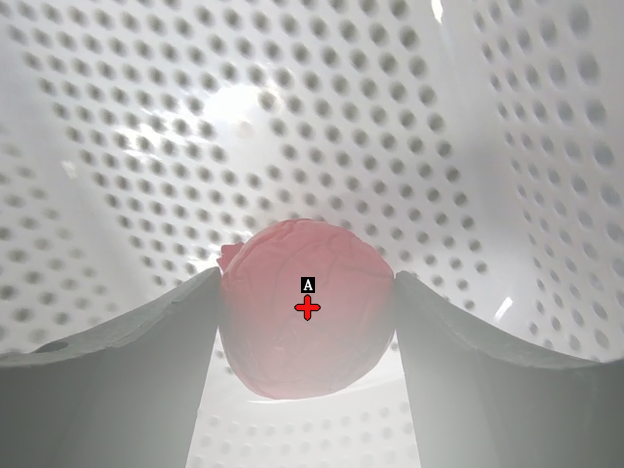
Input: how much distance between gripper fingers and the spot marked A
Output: 3.0 cm
